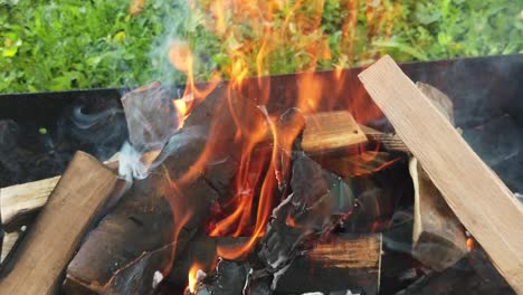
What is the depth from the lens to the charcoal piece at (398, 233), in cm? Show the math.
Edges: (401, 209), (398, 252)
Physical size across the view ~ 5.0 cm
Apparent size = sqrt((401 - 398)**2 + (252 - 209)**2) = 43 px
Focal length ~ 930 px
Distance from the camera = focal length * physical size / apparent size = 930 * 5.0 / 43 = 108.1 cm
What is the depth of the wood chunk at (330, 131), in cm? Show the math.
Edges: (301, 145), (364, 132)
Physical size across the view ~ 8.0 cm
Apparent size = sqrt((364 - 301)**2 + (145 - 132)**2) = 64 px
Distance from the camera = focal length * physical size / apparent size = 930 * 8.0 / 64 = 116.2 cm
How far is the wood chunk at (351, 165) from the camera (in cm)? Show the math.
Edges: (323, 167), (397, 158)
Physical size across the view ~ 9.2 cm
Apparent size = sqrt((397 - 323)**2 + (167 - 158)**2) = 75 px
Distance from the camera = focal length * physical size / apparent size = 930 * 9.2 / 75 = 114.1 cm
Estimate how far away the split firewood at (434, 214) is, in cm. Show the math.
Edges: (409, 163), (469, 251)
Physical size across the view ~ 11.9 cm
Apparent size = sqrt((469 - 409)**2 + (251 - 163)**2) = 107 px
Distance from the camera = focal length * physical size / apparent size = 930 * 11.9 / 107 = 103.4 cm
